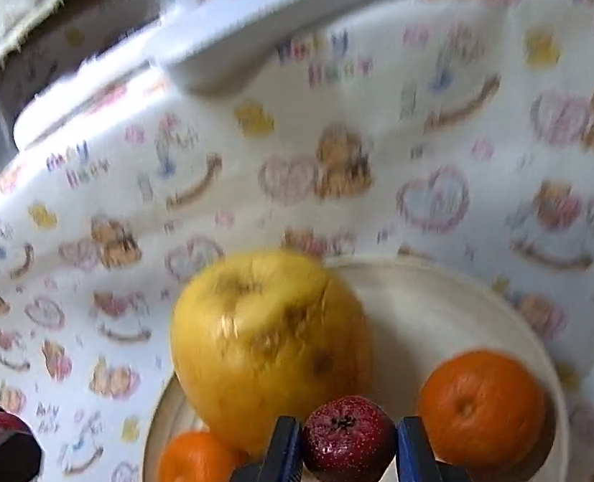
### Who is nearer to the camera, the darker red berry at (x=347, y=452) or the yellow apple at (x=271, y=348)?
the darker red berry

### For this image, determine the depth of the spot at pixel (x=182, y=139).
19.9 cm

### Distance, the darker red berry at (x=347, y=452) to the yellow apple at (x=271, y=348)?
5.3 cm

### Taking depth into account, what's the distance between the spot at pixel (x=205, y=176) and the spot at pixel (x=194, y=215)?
2.4 cm

